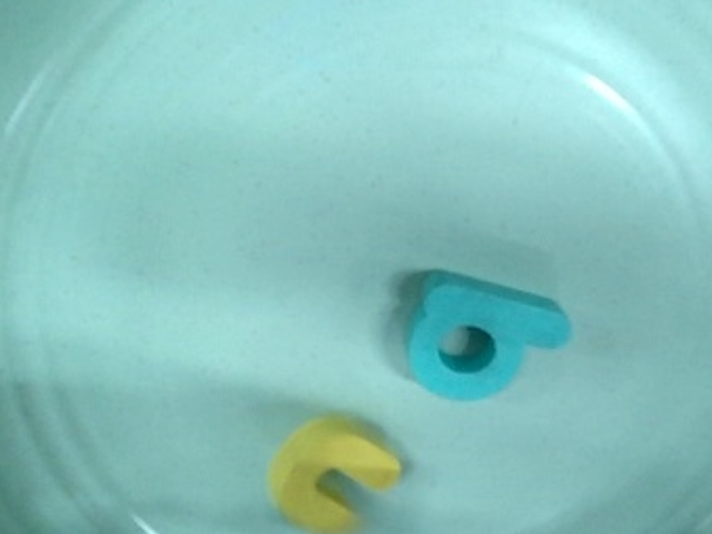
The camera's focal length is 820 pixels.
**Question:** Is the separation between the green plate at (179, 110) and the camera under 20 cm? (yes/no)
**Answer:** yes

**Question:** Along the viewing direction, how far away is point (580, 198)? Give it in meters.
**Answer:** Estimated at 0.160 m.

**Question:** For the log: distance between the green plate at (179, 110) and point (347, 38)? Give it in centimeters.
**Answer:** Looks like 3.2 cm.

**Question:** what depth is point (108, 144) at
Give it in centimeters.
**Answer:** Roughly 14.9 cm.

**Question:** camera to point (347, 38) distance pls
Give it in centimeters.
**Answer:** Its depth is about 14.7 cm.

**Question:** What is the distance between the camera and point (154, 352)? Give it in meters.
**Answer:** The depth is 0.166 m.

